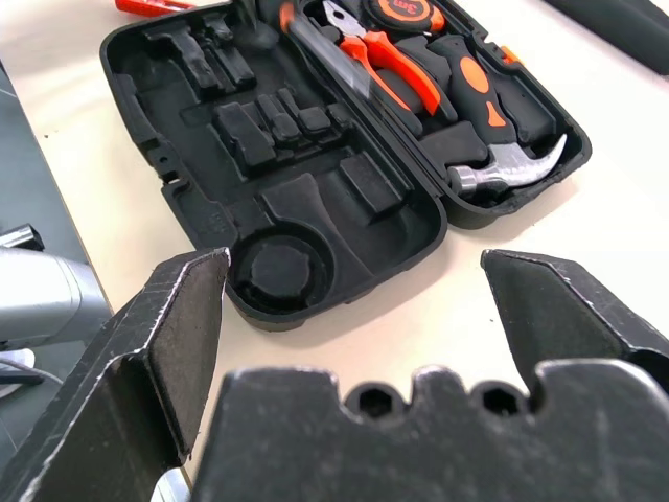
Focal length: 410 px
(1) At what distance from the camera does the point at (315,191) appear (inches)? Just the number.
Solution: 9.8
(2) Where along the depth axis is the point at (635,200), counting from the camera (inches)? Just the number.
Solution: 11.8
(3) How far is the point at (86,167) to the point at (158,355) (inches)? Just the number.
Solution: 9.3
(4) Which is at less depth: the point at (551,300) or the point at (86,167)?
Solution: point at (551,300)
